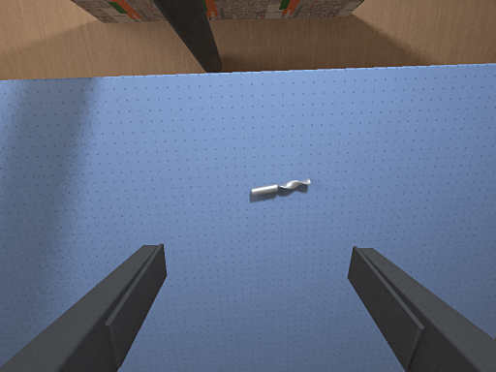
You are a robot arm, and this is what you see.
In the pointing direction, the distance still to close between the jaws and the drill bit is 8.4 in.
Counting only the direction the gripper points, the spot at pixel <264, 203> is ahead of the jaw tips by 8.8 in.
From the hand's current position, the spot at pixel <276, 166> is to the right.
